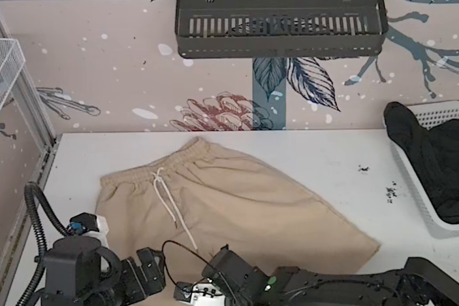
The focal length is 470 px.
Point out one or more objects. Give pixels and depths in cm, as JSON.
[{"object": "black shorts in basket", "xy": [450, 159], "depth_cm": 110.0}]
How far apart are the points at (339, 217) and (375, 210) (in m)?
0.085
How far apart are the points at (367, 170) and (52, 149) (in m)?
0.814
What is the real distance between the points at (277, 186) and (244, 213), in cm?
11.0
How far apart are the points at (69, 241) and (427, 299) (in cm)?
44.5
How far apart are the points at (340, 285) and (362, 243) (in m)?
0.424
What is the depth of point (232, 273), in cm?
72.6
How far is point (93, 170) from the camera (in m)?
1.164
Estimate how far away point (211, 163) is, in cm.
115.2
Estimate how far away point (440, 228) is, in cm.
93.3
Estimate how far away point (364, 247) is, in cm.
99.9
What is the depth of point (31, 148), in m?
1.227
